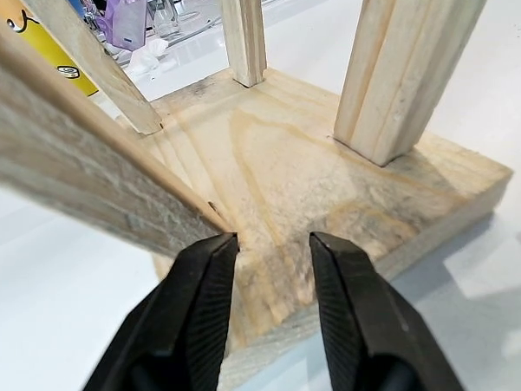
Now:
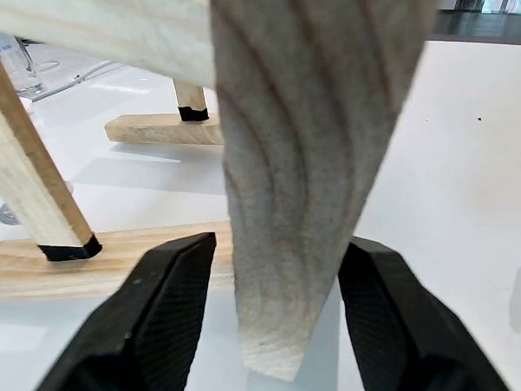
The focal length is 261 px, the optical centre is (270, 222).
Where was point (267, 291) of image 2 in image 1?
moved
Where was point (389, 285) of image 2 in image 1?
on the gripper
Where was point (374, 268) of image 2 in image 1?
on the gripper
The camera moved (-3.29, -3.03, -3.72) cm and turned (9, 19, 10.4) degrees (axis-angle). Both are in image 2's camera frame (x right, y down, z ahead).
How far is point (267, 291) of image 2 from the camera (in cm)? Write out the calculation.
In image 1: it moved, so can't triangulate
Estimated depth: about 7.6 cm
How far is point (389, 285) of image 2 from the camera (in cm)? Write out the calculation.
In image 1: it moves with the camera, so can't triangulate
Estimated depth: about 6.1 cm
